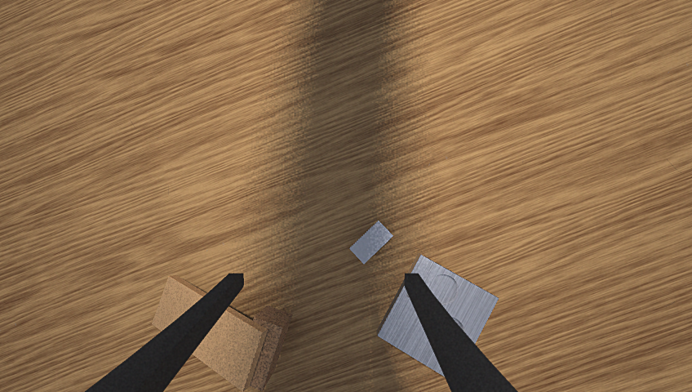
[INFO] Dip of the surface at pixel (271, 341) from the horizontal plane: 0 degrees
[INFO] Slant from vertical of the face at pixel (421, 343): 90 degrees
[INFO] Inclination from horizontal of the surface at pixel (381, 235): 0 degrees
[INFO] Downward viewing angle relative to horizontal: 84 degrees
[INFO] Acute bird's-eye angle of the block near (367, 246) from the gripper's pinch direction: 44 degrees
